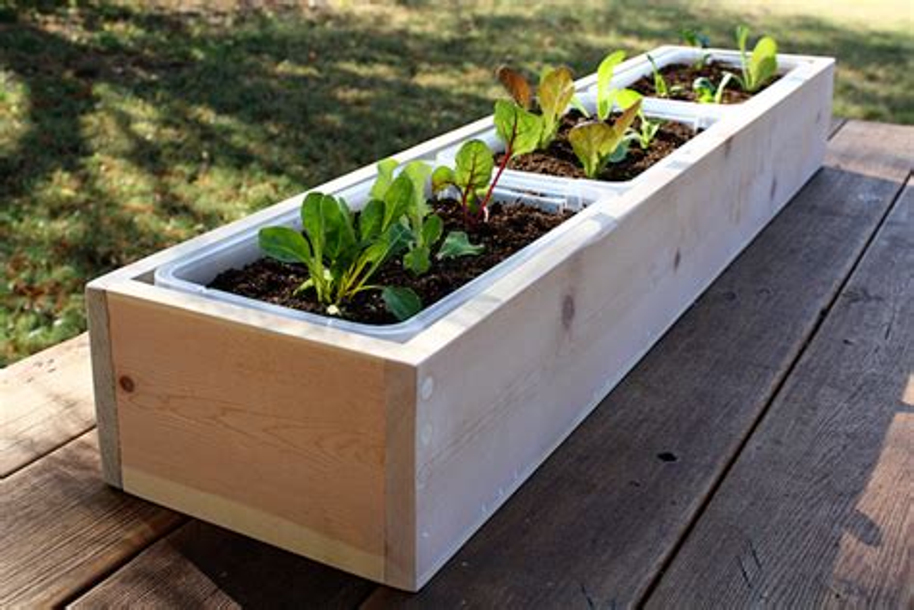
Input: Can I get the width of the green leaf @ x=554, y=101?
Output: 0.03 metres
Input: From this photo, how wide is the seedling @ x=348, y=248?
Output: 0.11 metres
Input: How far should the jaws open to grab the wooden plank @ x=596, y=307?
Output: 0.12 metres
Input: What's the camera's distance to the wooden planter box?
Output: 1.31 metres
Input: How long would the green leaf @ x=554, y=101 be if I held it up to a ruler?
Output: 0.08 metres
